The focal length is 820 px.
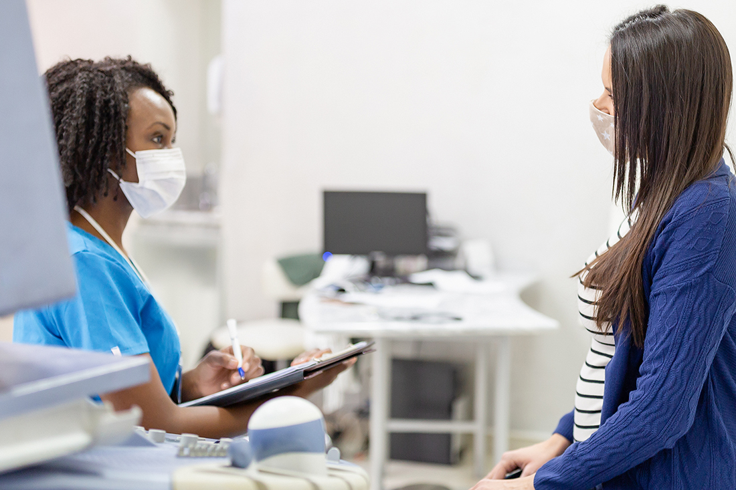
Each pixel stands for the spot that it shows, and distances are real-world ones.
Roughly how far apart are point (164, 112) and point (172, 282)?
10.8 feet

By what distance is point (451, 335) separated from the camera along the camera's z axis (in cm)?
257

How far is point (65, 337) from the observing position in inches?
48.9

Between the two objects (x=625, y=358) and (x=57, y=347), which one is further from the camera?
(x=625, y=358)

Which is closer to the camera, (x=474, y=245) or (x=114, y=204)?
(x=114, y=204)

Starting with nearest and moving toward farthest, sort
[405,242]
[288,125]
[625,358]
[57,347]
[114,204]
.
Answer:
[57,347]
[625,358]
[114,204]
[405,242]
[288,125]

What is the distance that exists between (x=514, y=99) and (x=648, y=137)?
2490mm

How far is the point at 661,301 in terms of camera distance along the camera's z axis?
1112mm

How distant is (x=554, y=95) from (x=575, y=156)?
287mm

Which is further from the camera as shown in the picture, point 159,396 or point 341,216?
point 341,216

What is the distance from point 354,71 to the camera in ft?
12.8

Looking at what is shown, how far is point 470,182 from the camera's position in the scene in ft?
12.3

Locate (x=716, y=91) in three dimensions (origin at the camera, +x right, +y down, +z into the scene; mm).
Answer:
(516, -228, 1174)

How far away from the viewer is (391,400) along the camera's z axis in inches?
142

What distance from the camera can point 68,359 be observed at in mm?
657

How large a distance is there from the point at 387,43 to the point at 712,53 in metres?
2.78

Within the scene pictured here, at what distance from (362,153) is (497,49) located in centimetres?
80

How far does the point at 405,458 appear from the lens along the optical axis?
356cm

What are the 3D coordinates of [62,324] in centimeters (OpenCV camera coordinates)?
(-44, 11, 124)

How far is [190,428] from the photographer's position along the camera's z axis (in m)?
1.27

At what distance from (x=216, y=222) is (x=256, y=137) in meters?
0.50

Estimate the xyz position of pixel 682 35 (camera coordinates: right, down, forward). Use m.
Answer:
(0.46, -0.31, 1.17)

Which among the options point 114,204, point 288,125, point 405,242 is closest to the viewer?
point 114,204
